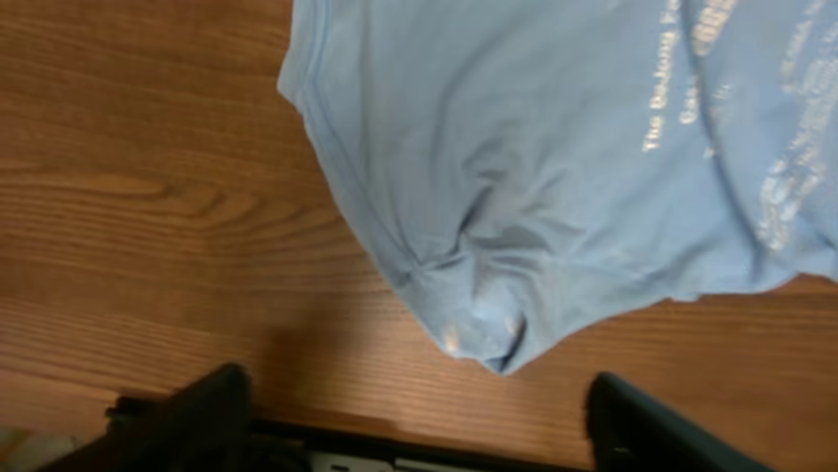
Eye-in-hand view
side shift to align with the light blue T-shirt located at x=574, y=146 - right: 10 cm
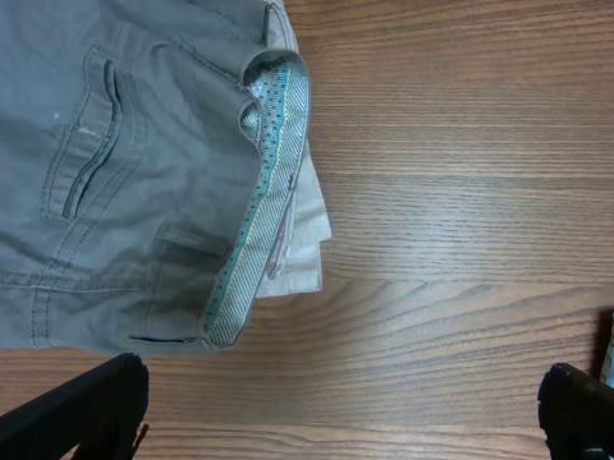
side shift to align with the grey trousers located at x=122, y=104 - left: 15 cm
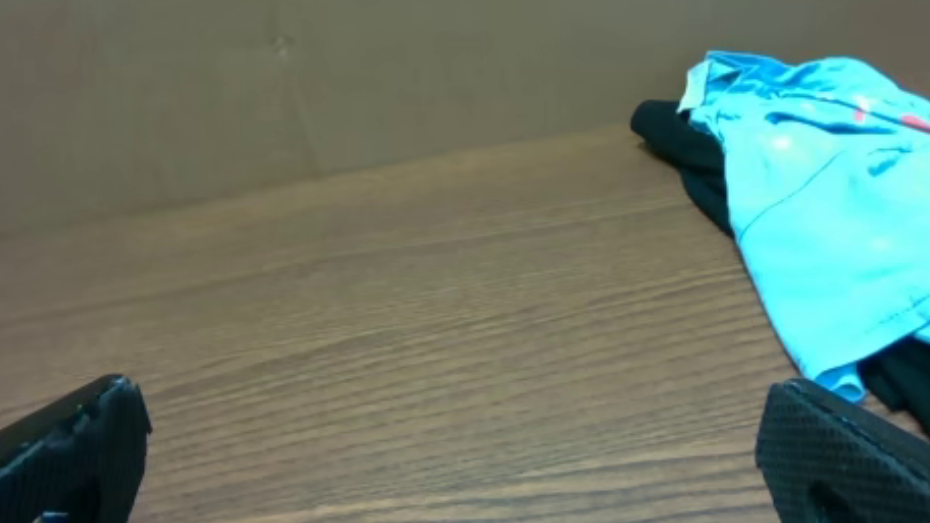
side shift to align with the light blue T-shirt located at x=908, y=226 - right: 24 cm
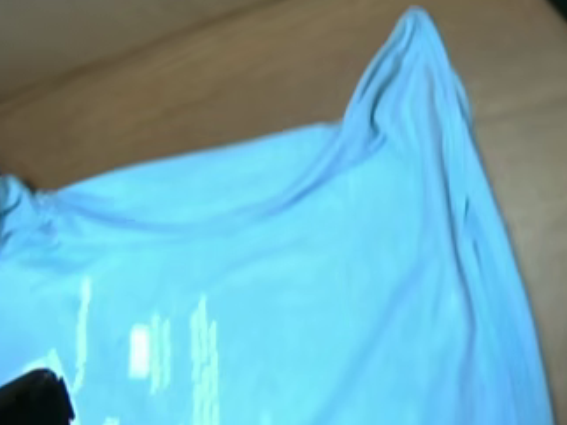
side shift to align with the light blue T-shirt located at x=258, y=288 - left: 7 cm
